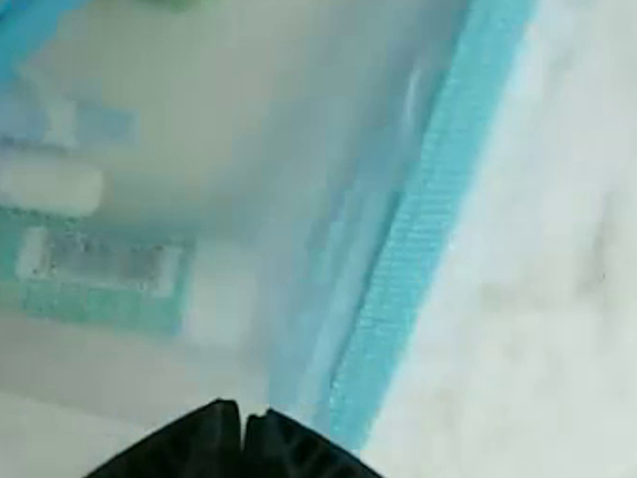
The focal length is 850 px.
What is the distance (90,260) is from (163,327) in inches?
0.84

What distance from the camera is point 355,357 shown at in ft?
0.615

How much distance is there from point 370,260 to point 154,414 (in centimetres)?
6.1

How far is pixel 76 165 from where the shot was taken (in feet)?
0.560

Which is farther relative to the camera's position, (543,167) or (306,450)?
(543,167)

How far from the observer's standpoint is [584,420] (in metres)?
0.190

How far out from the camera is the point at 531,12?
157mm

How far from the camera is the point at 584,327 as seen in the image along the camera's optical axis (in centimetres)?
18.0

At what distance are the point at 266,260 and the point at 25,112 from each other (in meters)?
0.056

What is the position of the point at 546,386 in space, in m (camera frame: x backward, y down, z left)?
(-0.186, 0.032, -0.050)

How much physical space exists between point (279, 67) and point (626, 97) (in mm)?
63

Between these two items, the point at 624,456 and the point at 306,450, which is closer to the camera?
the point at 306,450

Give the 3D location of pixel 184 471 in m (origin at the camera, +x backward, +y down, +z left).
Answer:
(-0.113, 0.032, 0.018)

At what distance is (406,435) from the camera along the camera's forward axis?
0.192m

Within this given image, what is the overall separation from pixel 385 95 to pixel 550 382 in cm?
7.2

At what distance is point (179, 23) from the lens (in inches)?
6.20

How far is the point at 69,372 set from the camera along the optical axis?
7.29 inches

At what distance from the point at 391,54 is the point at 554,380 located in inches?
3.09

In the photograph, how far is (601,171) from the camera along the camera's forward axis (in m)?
0.166

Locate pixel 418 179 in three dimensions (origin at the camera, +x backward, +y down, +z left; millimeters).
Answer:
(-172, -12, -20)
